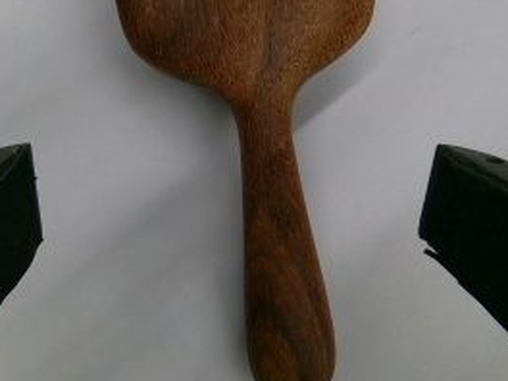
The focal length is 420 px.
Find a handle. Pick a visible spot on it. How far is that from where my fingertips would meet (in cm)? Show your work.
Where the fingertips would meet: pixel (241, 169), depth ≈ 11.2 cm
Handle: pixel (289, 331), depth ≈ 13.6 cm
Forward = object depth - fingertip depth = 13.6 - 11.2 = 2.4 cm
Right of the fingertips ≈ 1.8 cm
Down from the fingertips ≈ 5.3 cm
Straight-line distance = √(forward² + right² + down²) = √(2.4² + 1.8² + 5.3²) = 6.1 cm
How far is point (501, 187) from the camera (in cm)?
7.5
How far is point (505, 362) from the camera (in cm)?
16.1
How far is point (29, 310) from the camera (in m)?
0.154
